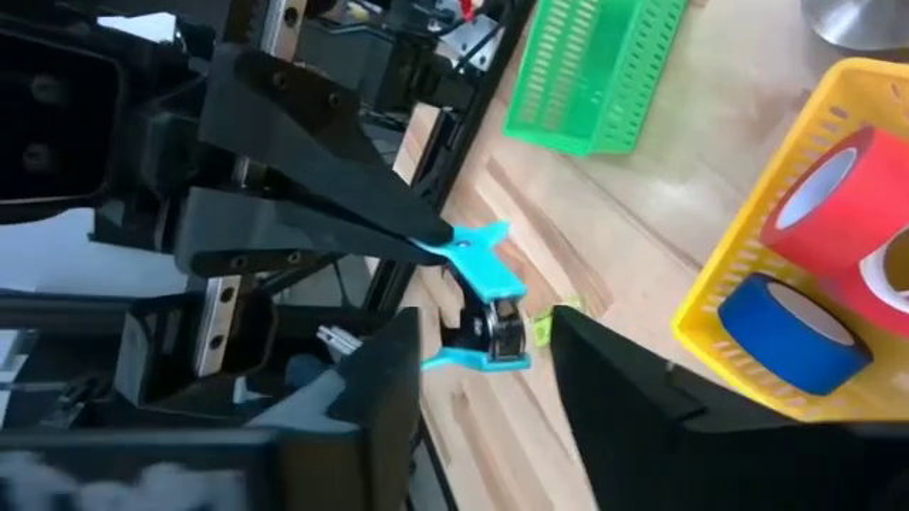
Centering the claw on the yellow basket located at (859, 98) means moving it 17.6cm to the right and 5.0cm up.
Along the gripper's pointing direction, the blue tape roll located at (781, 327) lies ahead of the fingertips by 8.9cm.
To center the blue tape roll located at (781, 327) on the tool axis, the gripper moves 14.0cm to the right and 4.8cm down.
